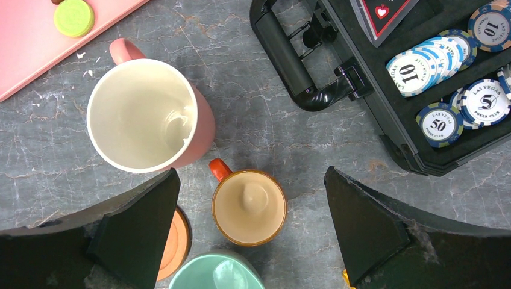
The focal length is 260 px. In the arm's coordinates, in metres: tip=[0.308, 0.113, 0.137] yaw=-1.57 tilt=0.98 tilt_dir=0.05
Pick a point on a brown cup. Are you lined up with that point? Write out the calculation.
Brown cup: at (249, 209)
Spot straight below the gripper: (258, 172)
Gap right in the picture ≈ -0.012 m
Gap up in the picture ≈ -0.039 m
Picture right, in the arm's axes = (cos(yaw), sin(yaw)) = (cos(-1.57), sin(-1.57)) = (0.001, -1.000)
Picture up, in the arm's axes = (-sin(yaw), cos(yaw)) = (1.000, 0.001)
Move = gap right * picture right + gap up * picture up = -0.012 * (0.001, -1.000) + (-0.039) * (1.000, 0.001) = (-0.039, 0.012) m
Goal = tip + move = (0.308, 0.113) + (-0.039, 0.012) = (0.269, 0.125) m
Distance to move = sqrt((-0.039)^2 + 0.012^2) = 0.041 m
Lined up (within 0.02 m)? 0.041 >= 0.02, so no
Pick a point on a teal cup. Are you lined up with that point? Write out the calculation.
Teal cup: at (219, 270)
Spot straight below the gripper: (258, 172)
Gap right in the picture ≈ -0.044 m
Gap up in the picture ≈ -0.103 m
Picture right, in the arm's axes = (cos(yaw), sin(yaw)) = (cos(-1.57), sin(-1.57)) = (0.001, -1.000)
Picture up, in the arm's axes = (-sin(yaw), cos(yaw)) = (1.000, 0.001)
Move = gap right * picture right + gap up * picture up = -0.044 * (0.001, -1.000) + (-0.103) * (1.000, 0.001) = (-0.103, 0.044) m
Goal = tip + move = (0.308, 0.113) + (-0.103, 0.044) = (0.205, 0.157) m
Distance to move = sqrt((-0.103)^2 + 0.044^2) = 0.112 m
Lined up (within 0.02 m)? 0.112 >= 0.02, so no
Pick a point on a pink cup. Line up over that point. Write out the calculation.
Pink cup: at (151, 120)
Spot straight below the gripper: (258, 172)
Gap right in the picture ≈ -0.105 m
Gap up in the picture ≈ 0.049 m
Picture right, in the arm's axes = (cos(yaw), sin(yaw)) = (cos(-1.57), sin(-1.57)) = (0.001, -1.000)
Picture up, in the arm's axes = (-sin(yaw), cos(yaw)) = (1.000, 0.001)
Move = gap right * picture right + gap up * picture up = -0.105 * (0.001, -1.000) + 0.049 * (1.000, 0.001) = (0.049, 0.105) m
Goal = tip + move = (0.308, 0.113) + (0.049, 0.105) = (0.357, 0.218) m
Distance to move = sqrt(0.049^2 + 0.105^2) = 0.116 m
Already lined up (within 0.02 m)? 0.116 >= 0.02, so no
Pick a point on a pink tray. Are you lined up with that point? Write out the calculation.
Pink tray: at (36, 47)
Spot straight below the gripper: (258, 172)
Gap right in the picture ≈ -0.262 m
Gap up in the picture ≈ 0.142 m
Picture right, in the arm's axes = (cos(yaw), sin(yaw)) = (cos(-1.57), sin(-1.57)) = (0.001, -1.000)
Picture up, in the arm's axes = (-sin(yaw), cos(yaw)) = (1.000, 0.001)
Move = gap right * picture right + gap up * picture up = -0.262 * (0.001, -1.000) + 0.142 * (1.000, 0.001) = (0.142, 0.262) m
Goal = tip + move = (0.308, 0.113) + (0.142, 0.262) = (0.450, 0.375) m
Distance to move = sqrt(0.142^2 + 0.262^2) = 0.298 m
Lined up (within 0.02 m)? 0.298 >= 0.02, so no
